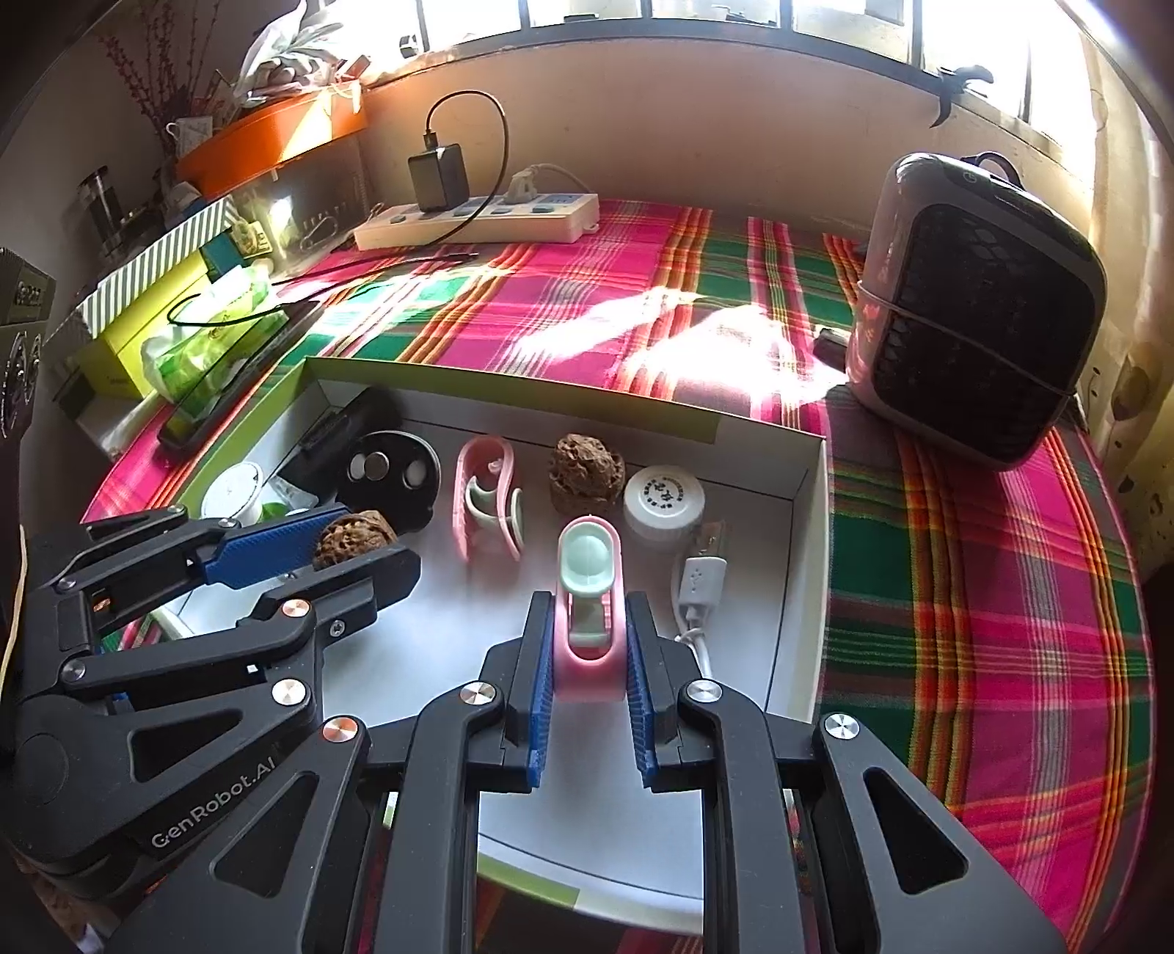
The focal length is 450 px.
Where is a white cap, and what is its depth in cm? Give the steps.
Pixel: (662, 498)
Edge pixels: (631, 479), (694, 528)
Size in pixels = sqrt((694 - 631)^2 + (528 - 479)^2) = 80 px
True size ≈ 2.7 cm
Distance = focal length * true size / size in pixels = 450 * 2.7 / 80 = 15.2 cm
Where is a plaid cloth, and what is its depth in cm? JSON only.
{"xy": [646, 303], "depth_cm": 25.8}
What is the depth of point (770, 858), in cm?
4.0
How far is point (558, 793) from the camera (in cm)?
10.7
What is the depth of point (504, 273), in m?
0.295
